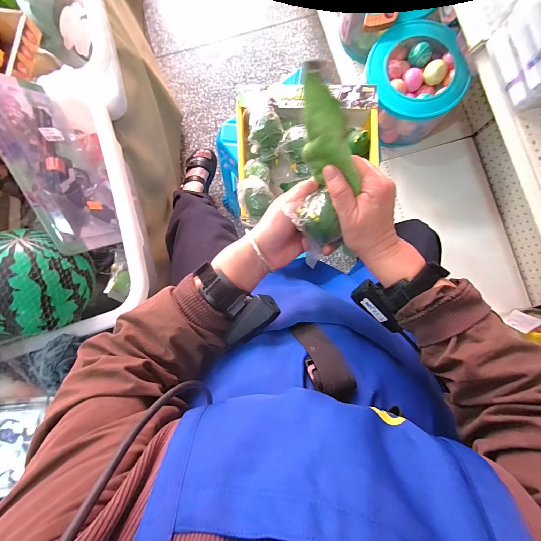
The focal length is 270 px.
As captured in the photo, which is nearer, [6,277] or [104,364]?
[104,364]

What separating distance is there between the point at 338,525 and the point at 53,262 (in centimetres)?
42.5

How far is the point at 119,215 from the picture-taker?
433mm

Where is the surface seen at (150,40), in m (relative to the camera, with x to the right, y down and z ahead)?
(-0.519, -0.997, 1.189)

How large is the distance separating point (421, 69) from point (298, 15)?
27.33 inches

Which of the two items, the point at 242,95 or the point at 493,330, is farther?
the point at 242,95

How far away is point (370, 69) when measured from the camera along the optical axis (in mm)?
816

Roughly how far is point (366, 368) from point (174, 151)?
1005 millimetres

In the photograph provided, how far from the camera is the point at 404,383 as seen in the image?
283 millimetres

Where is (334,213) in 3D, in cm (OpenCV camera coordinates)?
(6.9, -6.2, 29.8)

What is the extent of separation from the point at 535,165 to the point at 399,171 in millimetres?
478

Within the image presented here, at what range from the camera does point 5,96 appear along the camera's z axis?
411 mm

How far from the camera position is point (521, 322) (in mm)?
690

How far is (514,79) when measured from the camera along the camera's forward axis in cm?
47.2

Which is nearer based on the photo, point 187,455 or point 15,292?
point 187,455

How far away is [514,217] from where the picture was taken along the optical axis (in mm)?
899

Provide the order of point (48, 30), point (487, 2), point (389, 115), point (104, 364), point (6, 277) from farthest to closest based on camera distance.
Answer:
point (389, 115) > point (48, 30) > point (487, 2) > point (6, 277) > point (104, 364)

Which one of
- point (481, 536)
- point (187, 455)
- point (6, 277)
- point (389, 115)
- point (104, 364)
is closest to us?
point (481, 536)

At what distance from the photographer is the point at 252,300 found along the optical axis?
31.0cm

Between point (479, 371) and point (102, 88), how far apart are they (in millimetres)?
669

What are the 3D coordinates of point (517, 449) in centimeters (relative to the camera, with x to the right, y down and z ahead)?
(19.7, 14.3, 21.9)

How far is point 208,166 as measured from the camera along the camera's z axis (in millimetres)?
997

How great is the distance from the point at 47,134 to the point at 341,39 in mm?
1034
